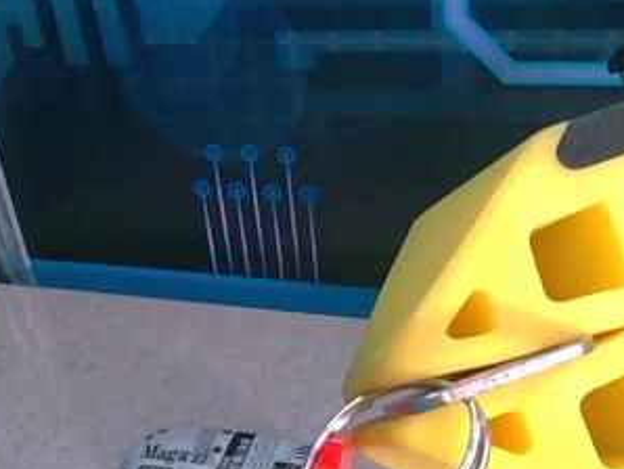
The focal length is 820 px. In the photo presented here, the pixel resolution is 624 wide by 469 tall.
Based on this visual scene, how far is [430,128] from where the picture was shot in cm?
70.2

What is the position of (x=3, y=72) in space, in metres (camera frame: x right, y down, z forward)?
(-0.304, -0.159, 0.806)

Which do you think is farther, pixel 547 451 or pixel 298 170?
pixel 298 170

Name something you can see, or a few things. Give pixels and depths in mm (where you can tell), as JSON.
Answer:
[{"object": "flat silver key", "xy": [528, 371], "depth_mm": 88}, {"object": "keyring", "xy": [409, 467]}]

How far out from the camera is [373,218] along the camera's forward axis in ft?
2.493

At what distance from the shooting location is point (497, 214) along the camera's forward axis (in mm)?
93

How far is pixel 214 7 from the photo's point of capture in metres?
0.709

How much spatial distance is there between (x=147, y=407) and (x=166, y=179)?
250 millimetres

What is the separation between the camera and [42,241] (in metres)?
0.902

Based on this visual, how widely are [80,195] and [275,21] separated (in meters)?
0.297

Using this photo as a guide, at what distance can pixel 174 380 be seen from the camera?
681 mm

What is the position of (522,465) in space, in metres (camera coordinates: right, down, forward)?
(0.023, 0.025, 0.088)

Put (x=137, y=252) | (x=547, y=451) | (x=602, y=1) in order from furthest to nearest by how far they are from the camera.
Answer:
(x=137, y=252), (x=602, y=1), (x=547, y=451)

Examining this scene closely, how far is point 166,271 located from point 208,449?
13.76 inches

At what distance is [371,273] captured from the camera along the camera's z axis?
79.1cm

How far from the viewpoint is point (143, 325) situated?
29.94 inches

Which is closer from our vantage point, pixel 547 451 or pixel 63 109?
pixel 547 451

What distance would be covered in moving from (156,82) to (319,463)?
0.707m
